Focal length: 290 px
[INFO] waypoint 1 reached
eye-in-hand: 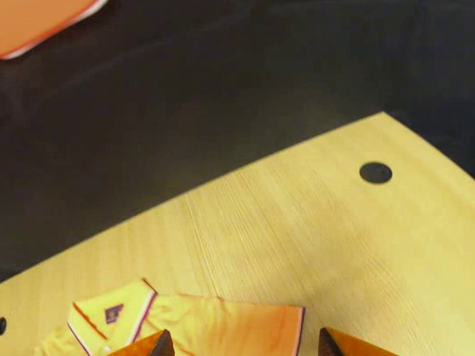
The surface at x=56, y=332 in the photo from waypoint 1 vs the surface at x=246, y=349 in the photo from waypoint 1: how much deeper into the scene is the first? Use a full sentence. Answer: Relative to the surface at x=246, y=349 in the photo from waypoint 1, the surface at x=56, y=332 in the photo from waypoint 1 is further back by 68 millimeters.
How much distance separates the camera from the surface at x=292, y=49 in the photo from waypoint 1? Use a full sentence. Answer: The surface at x=292, y=49 in the photo from waypoint 1 has a depth from the camera of 341 millimeters.
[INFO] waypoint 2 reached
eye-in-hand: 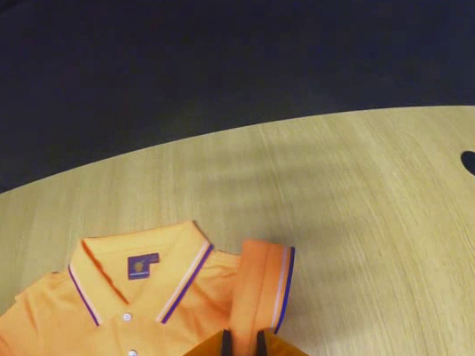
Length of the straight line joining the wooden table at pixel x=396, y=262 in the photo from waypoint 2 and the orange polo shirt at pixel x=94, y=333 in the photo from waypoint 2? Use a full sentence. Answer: From the wooden table at pixel x=396, y=262 in the photo from waypoint 2 to the orange polo shirt at pixel x=94, y=333 in the photo from waypoint 2 it is 328 millimeters.
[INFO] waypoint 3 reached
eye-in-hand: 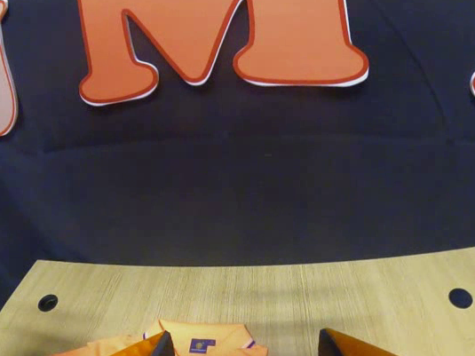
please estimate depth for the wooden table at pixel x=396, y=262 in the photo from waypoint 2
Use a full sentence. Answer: The distance between the lens and the wooden table at pixel x=396, y=262 in the photo from waypoint 2 is 249 millimeters.
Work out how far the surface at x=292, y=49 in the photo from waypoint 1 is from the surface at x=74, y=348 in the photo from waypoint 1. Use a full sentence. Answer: The direct distance between the surface at x=292, y=49 in the photo from waypoint 1 and the surface at x=74, y=348 in the photo from waypoint 1 works out to 582 millimeters.
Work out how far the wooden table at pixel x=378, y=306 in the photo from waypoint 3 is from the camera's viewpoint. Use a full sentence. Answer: Seen from the camera, the wooden table at pixel x=378, y=306 in the photo from waypoint 3 lies at a depth of 390 millimeters.
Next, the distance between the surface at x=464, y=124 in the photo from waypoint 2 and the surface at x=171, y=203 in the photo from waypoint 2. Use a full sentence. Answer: Measured point to point, the surface at x=464, y=124 in the photo from waypoint 2 and the surface at x=171, y=203 in the photo from waypoint 2 are 484 millimeters apart.
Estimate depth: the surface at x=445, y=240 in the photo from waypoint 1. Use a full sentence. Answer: The distance from the camera to the surface at x=445, y=240 in the photo from waypoint 1 is 294 millimeters.
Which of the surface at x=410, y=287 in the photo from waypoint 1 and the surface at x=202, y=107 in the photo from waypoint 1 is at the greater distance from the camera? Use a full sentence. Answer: Of the surface at x=410, y=287 in the photo from waypoint 1 and the surface at x=202, y=107 in the photo from waypoint 1, the one farther from the camera is the surface at x=202, y=107 in the photo from waypoint 1.
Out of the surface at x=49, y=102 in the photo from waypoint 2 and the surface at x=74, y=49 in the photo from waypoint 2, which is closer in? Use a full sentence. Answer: Of the surface at x=49, y=102 in the photo from waypoint 2 and the surface at x=74, y=49 in the photo from waypoint 2, the shallower in depth is the surface at x=74, y=49 in the photo from waypoint 2.
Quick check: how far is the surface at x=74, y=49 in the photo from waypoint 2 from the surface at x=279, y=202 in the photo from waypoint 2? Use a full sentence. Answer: The real-world distance between the surface at x=74, y=49 in the photo from waypoint 2 and the surface at x=279, y=202 in the photo from waypoint 2 is approximately 292 millimeters.
